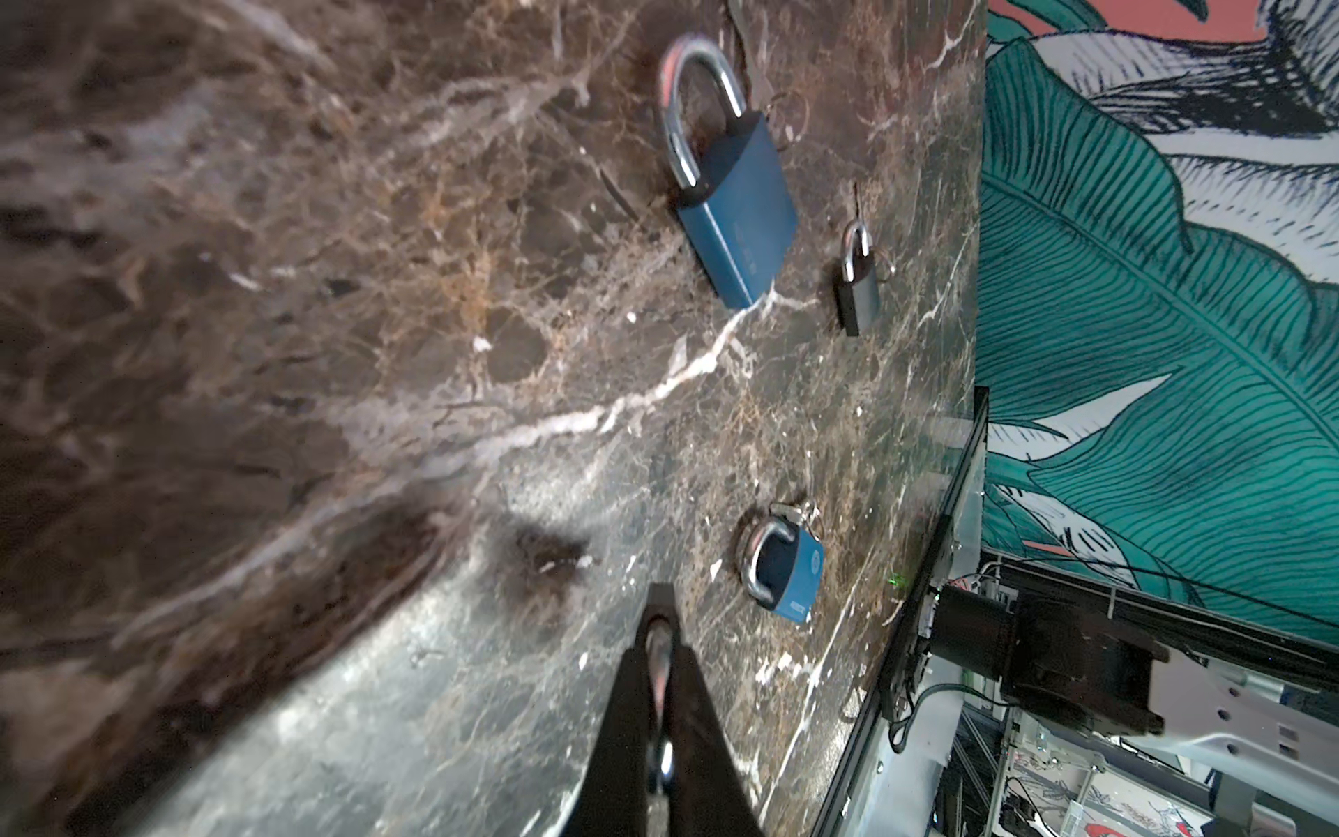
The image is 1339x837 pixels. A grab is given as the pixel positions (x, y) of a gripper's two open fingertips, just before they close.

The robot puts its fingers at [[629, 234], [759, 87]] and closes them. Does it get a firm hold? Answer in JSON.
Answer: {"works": true}

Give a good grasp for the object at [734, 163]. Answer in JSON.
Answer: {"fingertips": [[653, 299], [776, 123]]}

